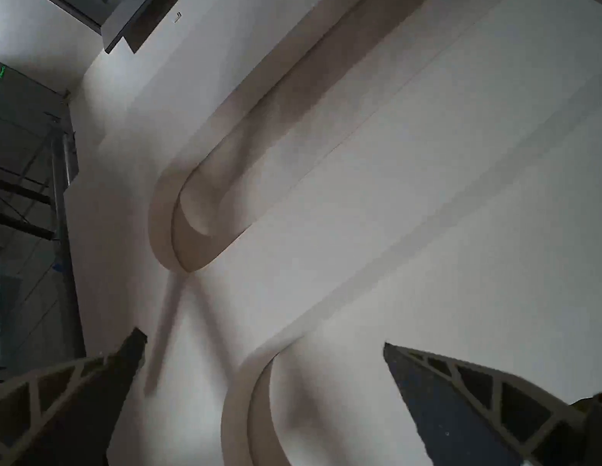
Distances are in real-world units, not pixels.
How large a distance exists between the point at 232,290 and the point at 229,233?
0.47 m

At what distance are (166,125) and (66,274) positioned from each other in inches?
51.29

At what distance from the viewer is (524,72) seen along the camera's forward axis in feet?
4.06

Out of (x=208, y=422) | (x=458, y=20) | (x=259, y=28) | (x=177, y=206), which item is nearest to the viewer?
(x=208, y=422)

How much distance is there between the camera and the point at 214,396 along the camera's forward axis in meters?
1.53

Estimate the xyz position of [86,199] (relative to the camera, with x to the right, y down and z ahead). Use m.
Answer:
(-1.597, -0.264, 2.625)

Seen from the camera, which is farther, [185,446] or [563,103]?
[185,446]

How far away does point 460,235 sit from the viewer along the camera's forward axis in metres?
1.39

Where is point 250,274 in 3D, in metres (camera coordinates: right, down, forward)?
(-0.217, 0.181, 1.610)

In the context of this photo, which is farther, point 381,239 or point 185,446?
point 185,446

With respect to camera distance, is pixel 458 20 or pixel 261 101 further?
pixel 261 101

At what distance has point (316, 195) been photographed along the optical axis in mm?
1544

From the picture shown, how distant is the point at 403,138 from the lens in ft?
4.62

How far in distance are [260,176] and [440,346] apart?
4.049 feet

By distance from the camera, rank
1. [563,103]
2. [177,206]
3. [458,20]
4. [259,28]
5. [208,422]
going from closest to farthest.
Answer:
[563,103] < [208,422] < [458,20] < [259,28] < [177,206]

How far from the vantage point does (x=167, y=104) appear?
2.36 m

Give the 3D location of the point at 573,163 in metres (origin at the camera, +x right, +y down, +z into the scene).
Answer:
(0.960, -0.247, 1.249)

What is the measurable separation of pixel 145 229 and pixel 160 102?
91.2cm

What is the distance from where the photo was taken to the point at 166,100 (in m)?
2.38

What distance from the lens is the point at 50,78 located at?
376.7 centimetres

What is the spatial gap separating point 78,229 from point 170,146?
105.8 cm

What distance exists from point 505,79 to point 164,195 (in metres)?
1.86

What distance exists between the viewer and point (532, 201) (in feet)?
4.24
